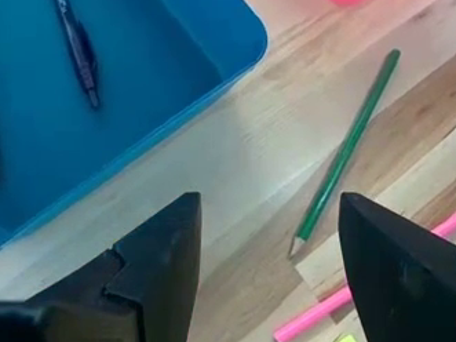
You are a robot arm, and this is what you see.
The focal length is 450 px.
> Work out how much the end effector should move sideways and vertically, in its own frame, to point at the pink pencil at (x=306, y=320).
Right 3.2 centimeters and down 14.3 centimeters.
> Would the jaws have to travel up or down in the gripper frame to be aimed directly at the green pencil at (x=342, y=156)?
Down.
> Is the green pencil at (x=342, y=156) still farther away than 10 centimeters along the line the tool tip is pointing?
Yes.
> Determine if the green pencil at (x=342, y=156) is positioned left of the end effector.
No.
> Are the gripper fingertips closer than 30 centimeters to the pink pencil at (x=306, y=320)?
Yes.
